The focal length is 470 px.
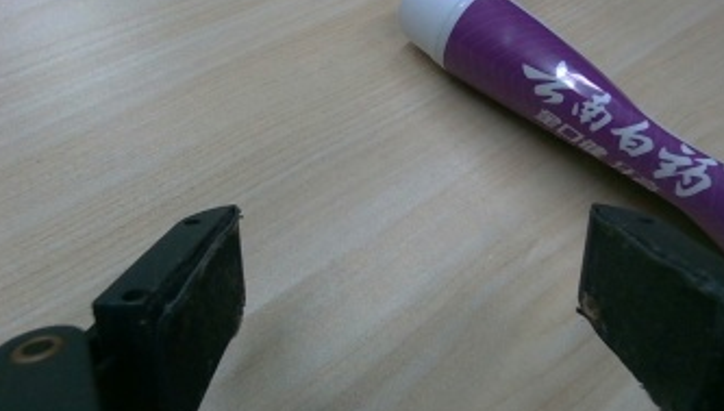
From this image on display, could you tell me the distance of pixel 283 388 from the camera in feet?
0.36

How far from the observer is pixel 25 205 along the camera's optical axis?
131mm

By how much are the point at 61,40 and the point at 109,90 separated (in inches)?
1.23

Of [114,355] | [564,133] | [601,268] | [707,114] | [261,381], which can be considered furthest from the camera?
[707,114]

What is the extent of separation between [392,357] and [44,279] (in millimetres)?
89

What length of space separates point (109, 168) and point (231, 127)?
0.120 feet

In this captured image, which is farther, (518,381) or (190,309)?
(518,381)

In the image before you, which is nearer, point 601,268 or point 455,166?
point 601,268

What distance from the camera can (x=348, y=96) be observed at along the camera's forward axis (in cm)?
15.6

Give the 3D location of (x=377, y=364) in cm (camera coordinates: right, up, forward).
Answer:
(0.4, -3.8, 11.4)

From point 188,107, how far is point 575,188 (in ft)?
0.41

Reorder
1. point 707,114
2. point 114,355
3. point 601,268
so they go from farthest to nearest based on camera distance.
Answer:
point 707,114 > point 601,268 > point 114,355

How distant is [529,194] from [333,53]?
83 millimetres

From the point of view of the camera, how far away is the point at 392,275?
12.6cm

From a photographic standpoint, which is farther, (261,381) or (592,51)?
(592,51)

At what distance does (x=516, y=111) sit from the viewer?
147 mm

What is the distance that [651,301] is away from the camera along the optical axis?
0.238 ft

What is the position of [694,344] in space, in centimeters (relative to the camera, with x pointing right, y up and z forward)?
(4.6, -1.9, 6.4)

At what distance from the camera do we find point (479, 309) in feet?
0.40

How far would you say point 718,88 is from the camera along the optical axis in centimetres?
16.6

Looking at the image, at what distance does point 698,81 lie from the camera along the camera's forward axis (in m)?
0.17

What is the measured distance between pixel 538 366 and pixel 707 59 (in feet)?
0.47

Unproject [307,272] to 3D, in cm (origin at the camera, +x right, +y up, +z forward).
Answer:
(-1.4, -1.8, 12.5)
